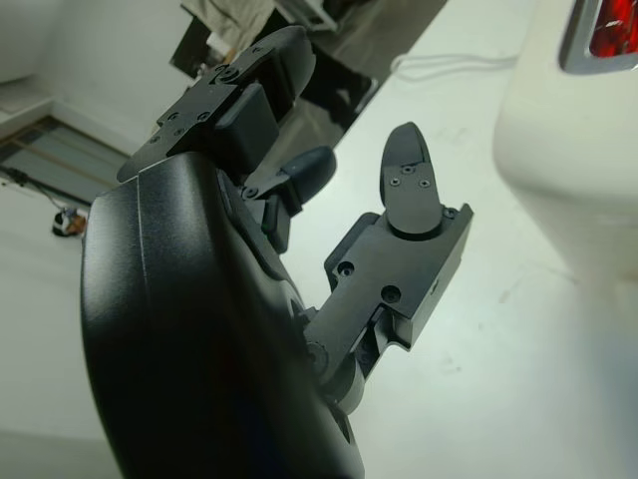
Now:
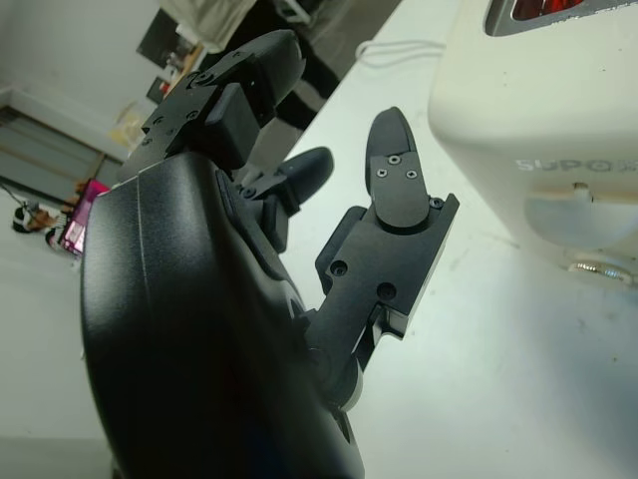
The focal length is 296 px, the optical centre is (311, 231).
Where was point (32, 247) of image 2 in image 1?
[69, 251]
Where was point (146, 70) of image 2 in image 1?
[177, 80]
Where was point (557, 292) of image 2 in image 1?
[620, 333]
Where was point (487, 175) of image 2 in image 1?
[560, 219]
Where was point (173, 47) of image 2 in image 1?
[204, 58]
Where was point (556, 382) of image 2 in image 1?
[616, 431]
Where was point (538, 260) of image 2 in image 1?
[599, 297]
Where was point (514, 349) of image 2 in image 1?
[571, 393]
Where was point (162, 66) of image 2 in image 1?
[193, 76]
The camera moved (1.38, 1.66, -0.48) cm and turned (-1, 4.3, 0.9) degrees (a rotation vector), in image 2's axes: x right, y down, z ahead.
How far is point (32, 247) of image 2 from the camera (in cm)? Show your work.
Same point in image 1: (69, 251)
Lens distortion: small
With the camera's turn undone = (69, 251) rotated by (1, -4.3, -0.9) degrees = (30, 251)
Shift in y = 251 - 247 = 4 px, too small to triangulate
Depth ≈ 190.2 cm
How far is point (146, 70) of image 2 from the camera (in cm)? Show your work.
Same point in image 1: (177, 80)
Lens distortion: small
With the camera's turn undone = (177, 80) rotated by (1, -4.3, -0.9) degrees = (145, 70)
Shift in x = 145 - 146 = -1 px, too small to triangulate
Depth ≈ 305.0 cm
